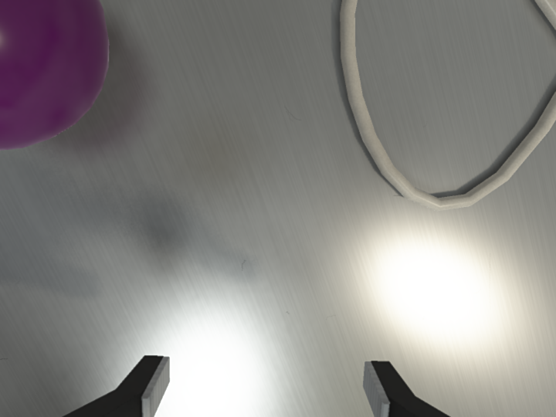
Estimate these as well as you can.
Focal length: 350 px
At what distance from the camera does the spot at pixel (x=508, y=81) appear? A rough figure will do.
6 inches.
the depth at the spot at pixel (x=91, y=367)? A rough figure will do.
6 inches.
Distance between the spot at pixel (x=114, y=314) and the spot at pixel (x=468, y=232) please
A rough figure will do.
6 inches.
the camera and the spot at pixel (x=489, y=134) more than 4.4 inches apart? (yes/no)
Yes.
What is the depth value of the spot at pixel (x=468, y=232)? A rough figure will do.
6 inches.
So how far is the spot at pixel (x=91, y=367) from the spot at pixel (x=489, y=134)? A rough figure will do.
8 inches.
